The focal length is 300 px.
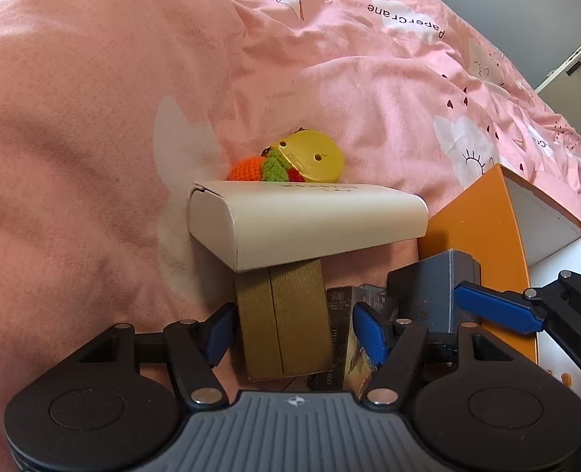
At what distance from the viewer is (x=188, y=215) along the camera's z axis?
0.151 m

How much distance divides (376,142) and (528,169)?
0.355 m

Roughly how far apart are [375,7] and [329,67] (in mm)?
348

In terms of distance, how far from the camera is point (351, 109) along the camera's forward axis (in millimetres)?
264

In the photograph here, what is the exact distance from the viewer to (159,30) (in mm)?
131

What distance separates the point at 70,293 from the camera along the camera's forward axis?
74 millimetres

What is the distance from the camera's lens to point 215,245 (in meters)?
0.125

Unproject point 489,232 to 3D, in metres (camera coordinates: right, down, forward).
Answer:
(0.140, -0.002, 0.177)

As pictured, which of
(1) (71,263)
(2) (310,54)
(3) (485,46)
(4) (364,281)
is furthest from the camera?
(3) (485,46)

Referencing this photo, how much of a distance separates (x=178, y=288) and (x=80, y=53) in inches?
4.74

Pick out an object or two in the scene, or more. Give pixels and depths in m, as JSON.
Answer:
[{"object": "tilted white box", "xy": [306, 222], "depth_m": 0.131}, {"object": "tan box", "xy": [284, 323], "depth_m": 0.125}, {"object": "pink bedspread", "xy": [93, 130], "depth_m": 0.090}]

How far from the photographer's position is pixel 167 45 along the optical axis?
138 millimetres

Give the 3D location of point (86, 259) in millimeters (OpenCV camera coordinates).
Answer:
(-69, 8, 84)

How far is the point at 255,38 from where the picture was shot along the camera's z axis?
0.251 m

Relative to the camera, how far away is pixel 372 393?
0.060 m

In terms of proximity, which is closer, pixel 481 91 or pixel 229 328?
pixel 229 328

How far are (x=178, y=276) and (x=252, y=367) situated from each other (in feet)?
0.194

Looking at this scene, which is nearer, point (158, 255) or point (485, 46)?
point (158, 255)
